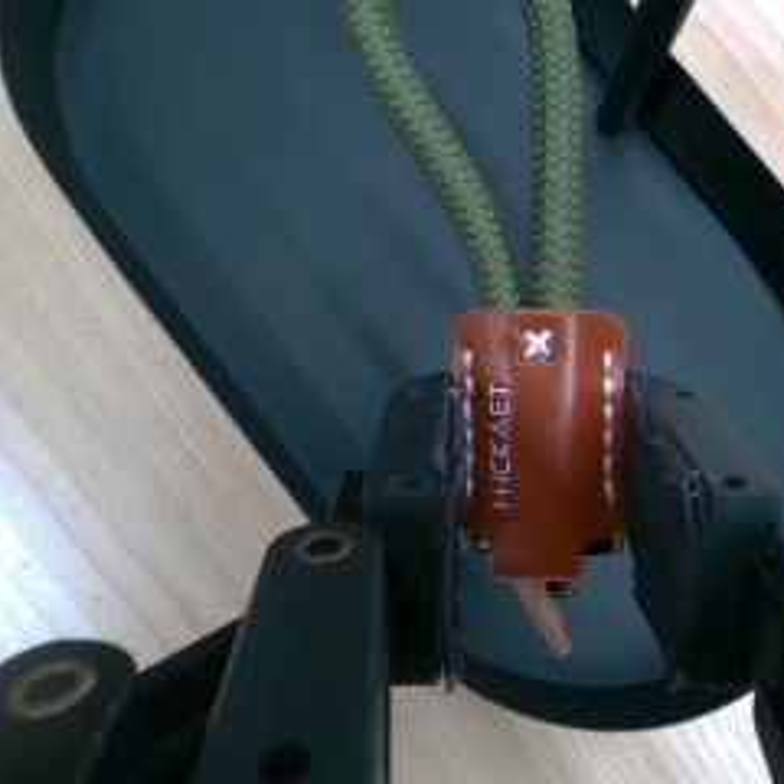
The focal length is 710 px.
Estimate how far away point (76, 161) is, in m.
0.215
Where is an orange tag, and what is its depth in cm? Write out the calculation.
Position in the image: (534, 357)
Opposite edges: (539, 311), (539, 579)
Size in the image = 579 - 311 = 268 px
Actual size ~ 3.6 cm
Depth = focal length * actual size / size in the image = 710 * 3.6 / 268 = 9.5 cm
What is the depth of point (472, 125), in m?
0.221
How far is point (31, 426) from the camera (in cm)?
20.7
